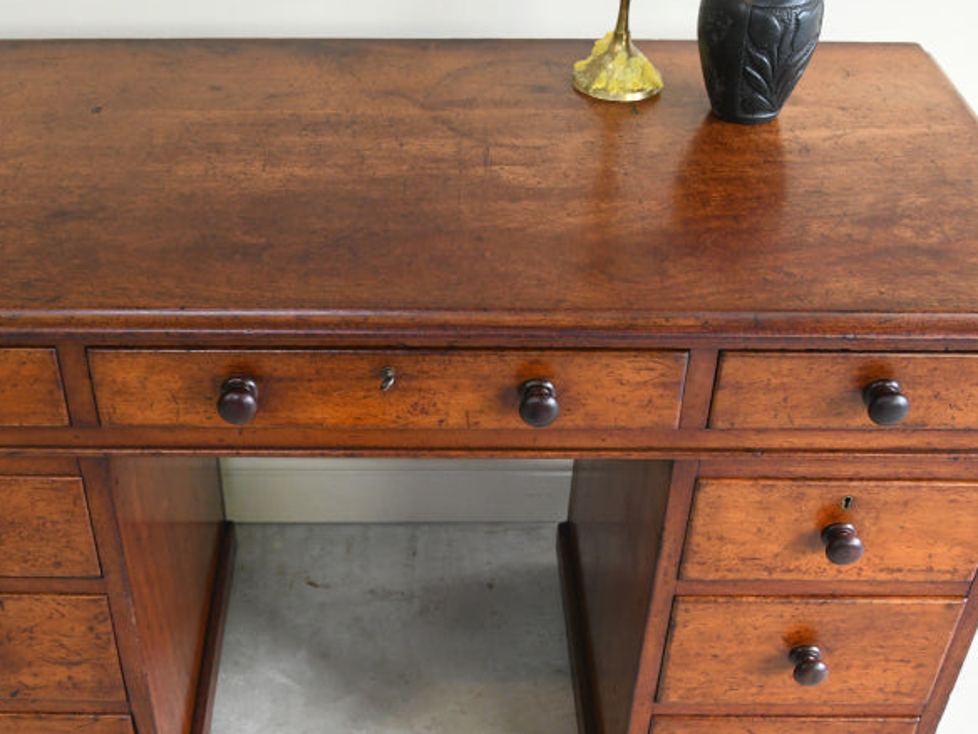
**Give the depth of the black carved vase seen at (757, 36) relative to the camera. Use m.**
Around 1.788 metres.

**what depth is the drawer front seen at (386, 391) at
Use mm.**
Around 1668 millimetres.

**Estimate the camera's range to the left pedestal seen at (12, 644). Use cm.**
Around 186.3 centimetres.

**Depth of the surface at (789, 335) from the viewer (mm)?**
Around 1611 millimetres.

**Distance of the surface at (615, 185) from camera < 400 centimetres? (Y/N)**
Y.

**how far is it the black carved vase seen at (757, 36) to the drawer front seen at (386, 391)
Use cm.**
Around 51.2 centimetres.

